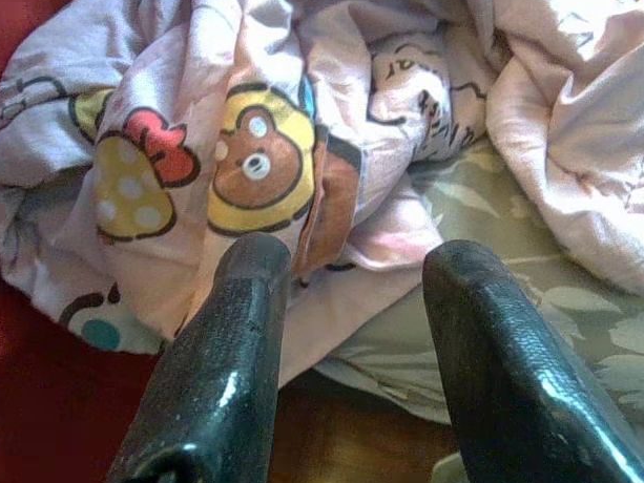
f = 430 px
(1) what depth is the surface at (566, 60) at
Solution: 236mm, roughly.
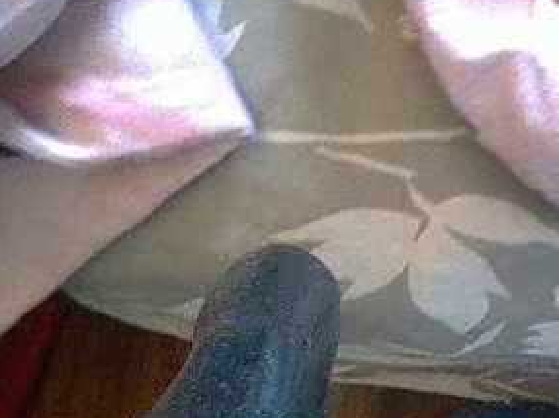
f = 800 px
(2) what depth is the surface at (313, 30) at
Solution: 222mm, roughly.
